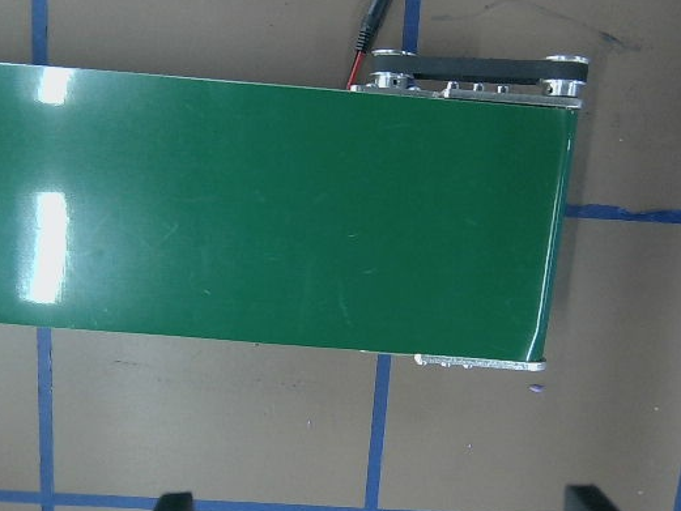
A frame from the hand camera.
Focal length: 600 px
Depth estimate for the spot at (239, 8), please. 39.7 centimetres.
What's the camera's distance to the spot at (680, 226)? 42.7 centimetres.
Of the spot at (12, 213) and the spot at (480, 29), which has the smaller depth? The spot at (12, 213).
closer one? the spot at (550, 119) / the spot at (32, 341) The spot at (550, 119).
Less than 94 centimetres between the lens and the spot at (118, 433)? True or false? True.
